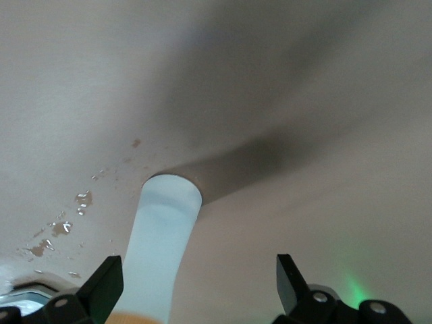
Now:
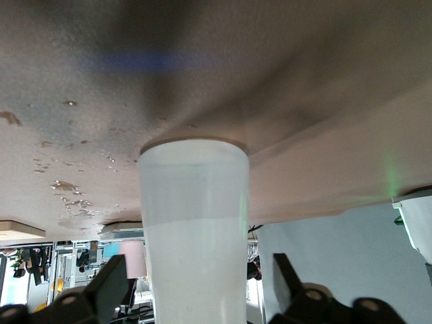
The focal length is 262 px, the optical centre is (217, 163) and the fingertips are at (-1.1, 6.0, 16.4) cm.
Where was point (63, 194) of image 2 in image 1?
[70, 207]
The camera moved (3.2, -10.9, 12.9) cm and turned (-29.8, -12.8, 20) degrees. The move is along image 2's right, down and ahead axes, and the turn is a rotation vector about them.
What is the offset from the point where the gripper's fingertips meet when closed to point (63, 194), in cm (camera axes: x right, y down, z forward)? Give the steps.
Same point in image 1: (70, 207)
Lens distortion: small
Without the rotation = (70, 207) rotated by (29.8, 12.8, -20) degrees = (137, 107)
Disparity in y = 107 - 194 = -87 px
Pixels from centre = 107 - 163 = -56 px
Depth = (focal length × move down - pixels from centre × move ahead) / disparity = (262 × (-10.9) - (-56) × 12.9) / (-87) = (-2855.8 - (-722.4)) / (-87) = -2133.4 / (-87) = 24.5 cm
Right of the camera ≈ -14.6 cm
Down from the camera ≈ 2.9 cm
Offset = (right, down, depth) - fingertips = (-14.6, 2.9, 24.5) - (-1.1, 6.0, 16.4) = (-13.5, -3.1, 8.1) cm
Between the fingers? no
